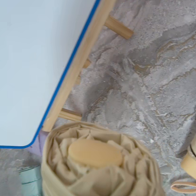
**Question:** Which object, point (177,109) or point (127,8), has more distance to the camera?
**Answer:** point (127,8)

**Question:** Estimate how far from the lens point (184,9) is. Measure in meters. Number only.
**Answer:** 0.248

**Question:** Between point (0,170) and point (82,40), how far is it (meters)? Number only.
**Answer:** 0.514

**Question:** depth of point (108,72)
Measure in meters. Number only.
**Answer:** 0.312

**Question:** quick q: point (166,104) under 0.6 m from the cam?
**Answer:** yes

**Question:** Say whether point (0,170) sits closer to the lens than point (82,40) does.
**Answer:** no

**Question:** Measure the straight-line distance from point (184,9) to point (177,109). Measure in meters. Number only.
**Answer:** 0.140

